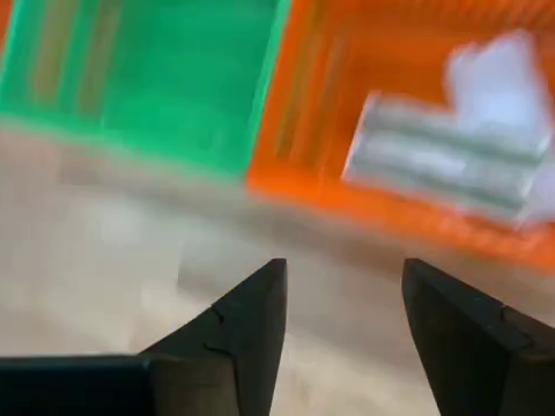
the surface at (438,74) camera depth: 0.173 m
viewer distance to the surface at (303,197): 0.145 m
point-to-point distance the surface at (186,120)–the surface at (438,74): 0.143 m
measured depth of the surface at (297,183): 0.159 m
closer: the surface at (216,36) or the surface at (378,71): The surface at (378,71)
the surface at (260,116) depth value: 0.147 m
